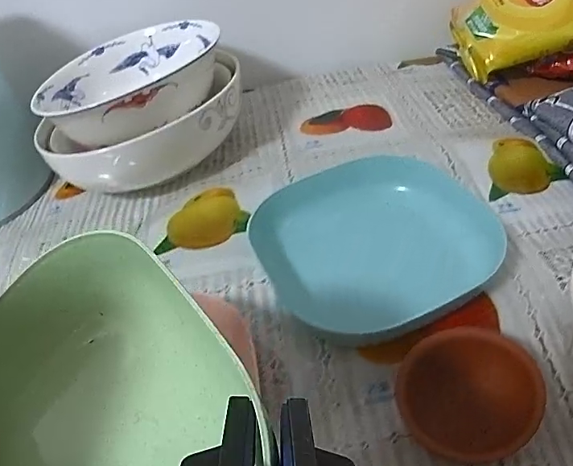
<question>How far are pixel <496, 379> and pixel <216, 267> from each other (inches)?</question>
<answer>Close to 7.5 in.</answer>
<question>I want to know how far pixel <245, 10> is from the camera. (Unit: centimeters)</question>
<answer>About 49.5 cm.</answer>
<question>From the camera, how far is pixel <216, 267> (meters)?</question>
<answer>Somewhere near 0.329 m.</answer>
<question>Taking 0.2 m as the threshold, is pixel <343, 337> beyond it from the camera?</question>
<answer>Yes.</answer>
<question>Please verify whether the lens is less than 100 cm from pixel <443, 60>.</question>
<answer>Yes.</answer>
